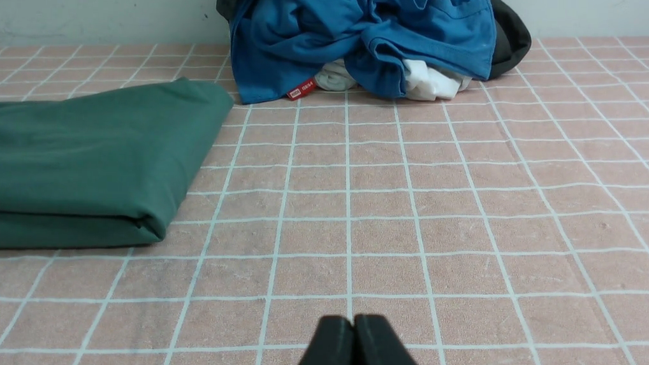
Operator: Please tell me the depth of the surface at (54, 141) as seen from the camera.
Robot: approximately 0.472 m
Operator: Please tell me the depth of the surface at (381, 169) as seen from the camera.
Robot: approximately 0.486 m
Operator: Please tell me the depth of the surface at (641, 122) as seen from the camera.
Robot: approximately 0.538 m
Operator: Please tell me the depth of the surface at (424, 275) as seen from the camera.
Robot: approximately 0.368 m
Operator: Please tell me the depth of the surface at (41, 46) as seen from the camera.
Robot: approximately 0.795 m
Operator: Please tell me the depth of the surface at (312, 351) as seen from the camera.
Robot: approximately 0.096 m
